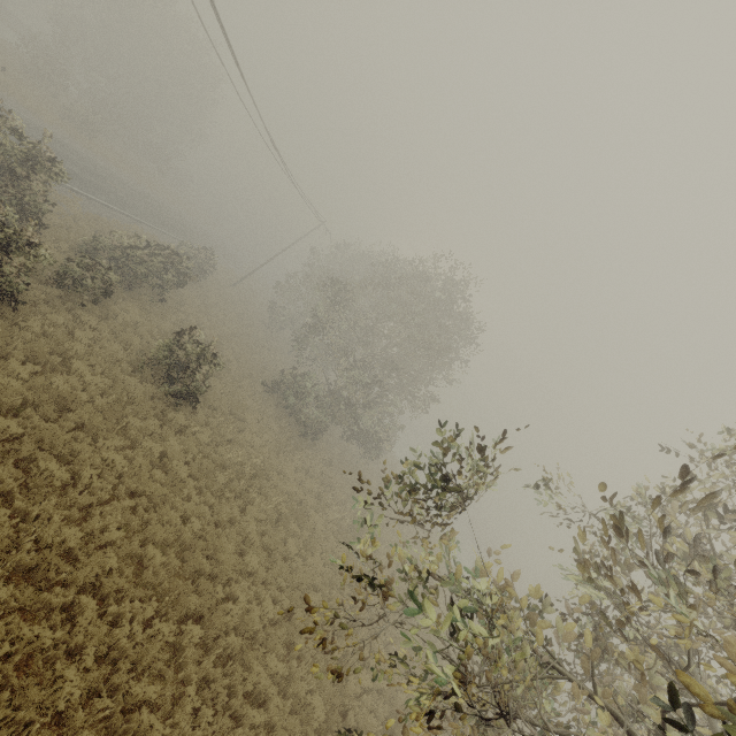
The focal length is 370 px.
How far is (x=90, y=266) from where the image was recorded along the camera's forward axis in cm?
1359

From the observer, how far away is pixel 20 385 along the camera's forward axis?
913 centimetres

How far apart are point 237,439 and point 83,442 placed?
709 centimetres

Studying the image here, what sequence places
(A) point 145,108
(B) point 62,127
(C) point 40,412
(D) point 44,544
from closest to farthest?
(D) point 44,544, (C) point 40,412, (B) point 62,127, (A) point 145,108

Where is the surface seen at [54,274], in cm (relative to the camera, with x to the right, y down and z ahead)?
(-1114, -333, 1308)

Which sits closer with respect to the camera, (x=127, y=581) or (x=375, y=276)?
(x=127, y=581)

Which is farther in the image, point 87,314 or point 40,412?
point 87,314

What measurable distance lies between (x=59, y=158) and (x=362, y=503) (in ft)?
99.7

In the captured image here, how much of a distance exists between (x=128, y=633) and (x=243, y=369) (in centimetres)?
1706

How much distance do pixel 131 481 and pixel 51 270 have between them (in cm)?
984

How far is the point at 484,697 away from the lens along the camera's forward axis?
195 inches

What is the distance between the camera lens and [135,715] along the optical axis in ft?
21.3

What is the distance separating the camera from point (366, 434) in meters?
26.4

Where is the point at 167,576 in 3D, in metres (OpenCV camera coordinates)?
(-5.08, 5.28, 9.31)

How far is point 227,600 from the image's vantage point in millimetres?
10289

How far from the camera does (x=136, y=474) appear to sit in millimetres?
10312

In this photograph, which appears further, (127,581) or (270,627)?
(270,627)

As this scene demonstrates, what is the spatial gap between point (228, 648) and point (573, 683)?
8246mm

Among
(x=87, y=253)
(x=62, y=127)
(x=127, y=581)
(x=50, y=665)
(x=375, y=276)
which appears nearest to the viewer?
(x=50, y=665)

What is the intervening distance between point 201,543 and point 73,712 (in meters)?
4.52

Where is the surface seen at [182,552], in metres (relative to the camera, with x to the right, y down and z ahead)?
(-5.15, 5.12, 10.21)

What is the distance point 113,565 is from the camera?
8188mm
